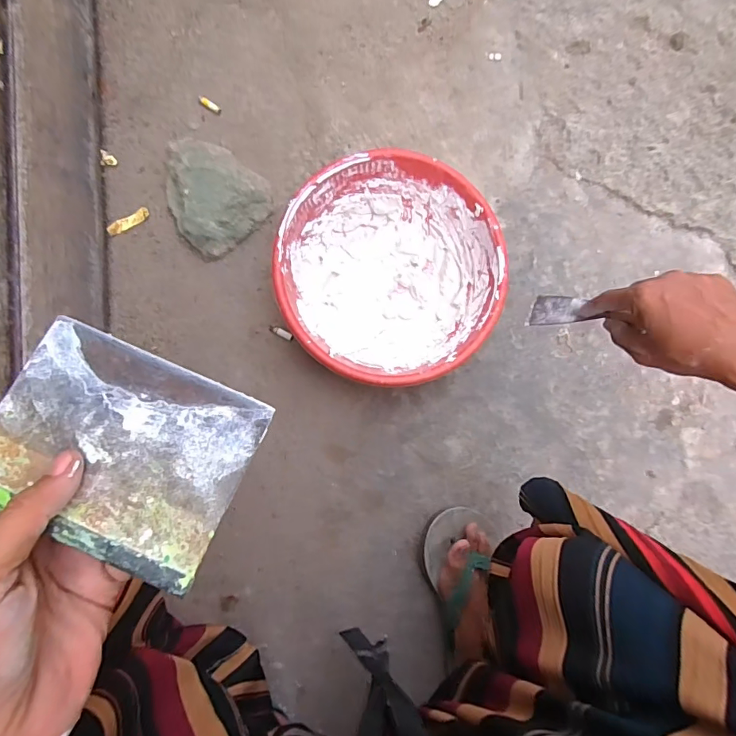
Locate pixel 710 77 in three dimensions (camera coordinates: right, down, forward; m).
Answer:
(0.498, -0.422, 0.662)

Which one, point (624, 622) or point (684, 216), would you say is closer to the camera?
point (624, 622)

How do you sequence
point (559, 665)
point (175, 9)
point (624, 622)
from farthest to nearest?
point (175, 9)
point (559, 665)
point (624, 622)

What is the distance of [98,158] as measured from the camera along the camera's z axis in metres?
0.56

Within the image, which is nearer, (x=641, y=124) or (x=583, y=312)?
(x=583, y=312)

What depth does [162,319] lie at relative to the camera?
0.57 m

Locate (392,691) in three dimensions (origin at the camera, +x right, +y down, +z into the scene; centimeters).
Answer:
(2.2, 29.1, 41.1)

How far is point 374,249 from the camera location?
0.60m

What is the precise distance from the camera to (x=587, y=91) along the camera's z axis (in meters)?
0.65

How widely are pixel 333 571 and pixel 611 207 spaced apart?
620mm

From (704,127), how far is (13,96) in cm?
88.8

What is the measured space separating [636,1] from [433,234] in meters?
0.48

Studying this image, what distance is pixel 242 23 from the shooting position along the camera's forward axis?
2.034 feet

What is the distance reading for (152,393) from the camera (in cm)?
21.7

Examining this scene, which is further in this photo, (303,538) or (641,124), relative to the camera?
(641,124)

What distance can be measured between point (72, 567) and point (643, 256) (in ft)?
2.37

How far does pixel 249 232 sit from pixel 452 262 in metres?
0.27

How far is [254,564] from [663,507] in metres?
0.54

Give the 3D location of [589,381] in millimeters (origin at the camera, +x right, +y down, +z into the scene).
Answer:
(299, 19, 616)

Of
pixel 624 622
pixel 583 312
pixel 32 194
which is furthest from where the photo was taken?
pixel 32 194

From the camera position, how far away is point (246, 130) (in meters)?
0.61

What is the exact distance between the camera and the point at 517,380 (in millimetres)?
610

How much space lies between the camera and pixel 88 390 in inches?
8.51
